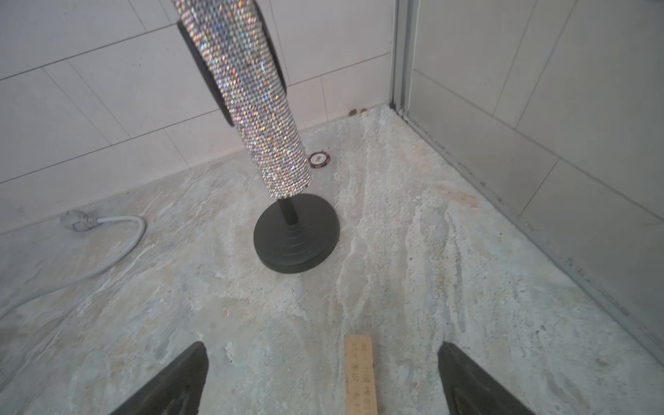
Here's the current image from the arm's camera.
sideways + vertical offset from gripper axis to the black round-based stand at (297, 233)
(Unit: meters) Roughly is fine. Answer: 0.03 m to the left, 0.06 m down.
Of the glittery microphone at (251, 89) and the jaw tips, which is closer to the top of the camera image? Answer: The glittery microphone at (251, 89).
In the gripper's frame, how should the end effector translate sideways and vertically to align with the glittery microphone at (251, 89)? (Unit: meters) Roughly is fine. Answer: 0.04 m to the left, 0.09 m up.
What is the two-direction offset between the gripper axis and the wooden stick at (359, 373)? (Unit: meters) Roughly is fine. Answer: 0.03 m to the right, 0.11 m down.
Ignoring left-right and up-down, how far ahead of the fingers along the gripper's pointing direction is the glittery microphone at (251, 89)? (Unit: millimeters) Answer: 85 mm.
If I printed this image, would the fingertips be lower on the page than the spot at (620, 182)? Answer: Yep.
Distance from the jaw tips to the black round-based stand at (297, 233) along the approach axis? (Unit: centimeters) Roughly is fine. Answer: 18 cm.
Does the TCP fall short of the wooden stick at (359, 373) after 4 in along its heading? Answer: Nope.
